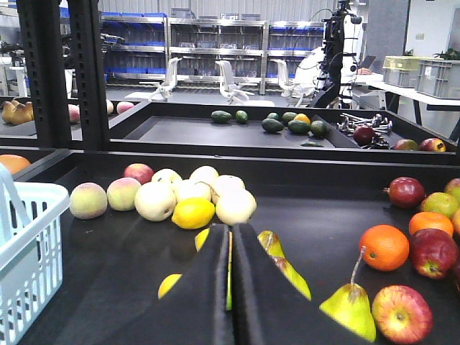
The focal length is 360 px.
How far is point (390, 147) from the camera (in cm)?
132.4
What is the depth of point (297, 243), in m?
0.69
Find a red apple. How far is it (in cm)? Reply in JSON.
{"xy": [401, 312], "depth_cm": 44.6}
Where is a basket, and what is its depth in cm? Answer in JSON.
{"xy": [31, 248], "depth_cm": 44.2}
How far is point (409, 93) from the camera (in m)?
2.52
